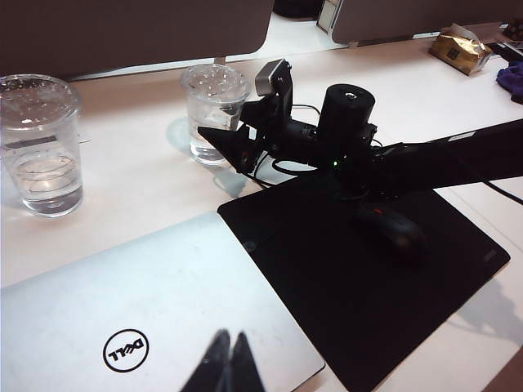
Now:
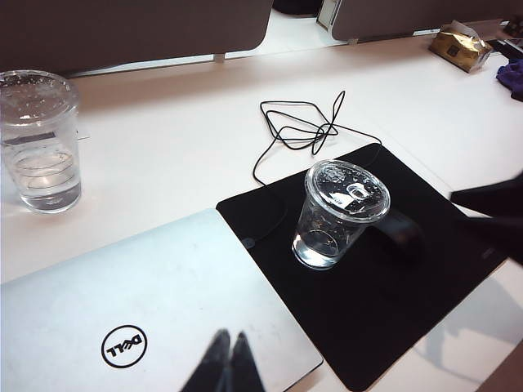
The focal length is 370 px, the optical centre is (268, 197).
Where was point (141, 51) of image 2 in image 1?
[142, 54]
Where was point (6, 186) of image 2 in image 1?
[7, 190]
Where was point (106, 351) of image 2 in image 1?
[108, 355]
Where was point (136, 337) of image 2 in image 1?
[138, 341]
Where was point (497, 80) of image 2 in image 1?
[497, 83]
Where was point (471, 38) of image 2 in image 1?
[470, 41]
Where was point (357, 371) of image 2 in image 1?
[360, 375]
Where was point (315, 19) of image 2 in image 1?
[315, 22]
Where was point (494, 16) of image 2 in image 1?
[495, 19]
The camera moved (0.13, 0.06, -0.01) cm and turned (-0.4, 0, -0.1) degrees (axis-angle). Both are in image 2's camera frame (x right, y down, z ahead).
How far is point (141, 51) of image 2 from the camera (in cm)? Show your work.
Same point in image 1: (142, 54)
Lens distortion: small
With the camera's turn undone = (142, 54) rotated by (0.4, 0, 0.1) degrees = (142, 51)
Shift in x = 142 - 141 = 1 px, too small to triangulate
Estimated depth ≈ 65.4 cm
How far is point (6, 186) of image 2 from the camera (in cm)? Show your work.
Same point in image 1: (7, 190)
Lens distortion: small
With the camera's turn undone = (7, 190) rotated by (0.4, 0, 0.1) degrees = (7, 187)
Shift in x = 7 - 6 = 1 px, too small to triangulate
Estimated depth ≈ 46.1 cm
